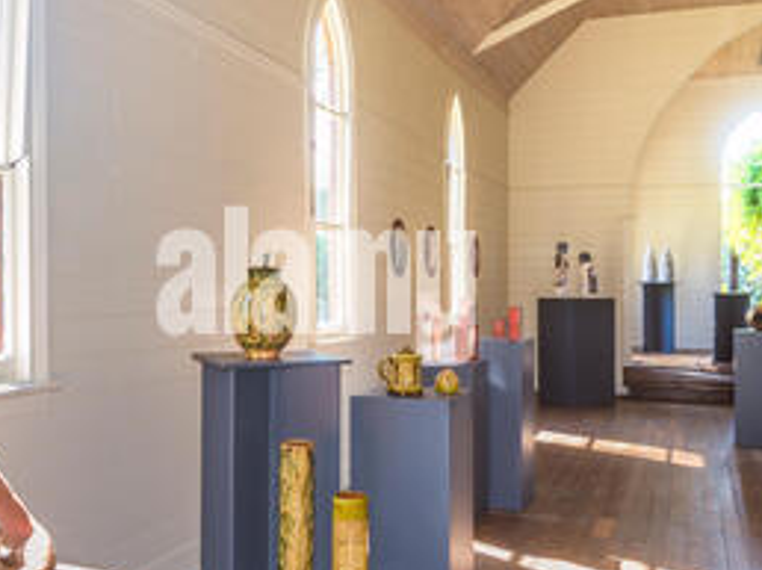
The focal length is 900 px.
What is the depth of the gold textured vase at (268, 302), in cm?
332.4
